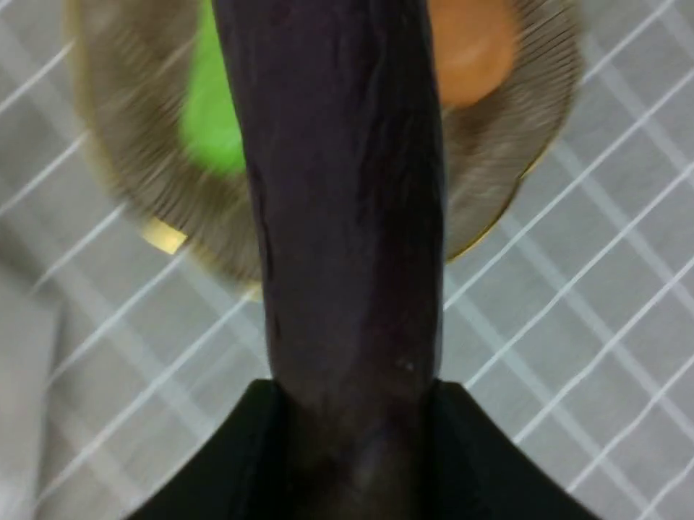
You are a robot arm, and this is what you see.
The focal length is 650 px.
Operator: Is the spot at x=358, y=297 located more distant from the camera compared to the spot at x=614, y=466? Answer yes or no.
Robot: No
Operator: Need depth of the spot at x=601, y=462 from the camera. In centimetres, please. Leave out the unit.
Robot: 35.9
Operator: If I'm looking through this camera, how far away is the spot at x=583, y=73 in centimetres? Leave out the unit.
Robot: 36.7
Operator: How far away does the spot at x=82, y=416 sit from the point where this was shot in centimetres? Leave out the unit.
Robot: 32.7
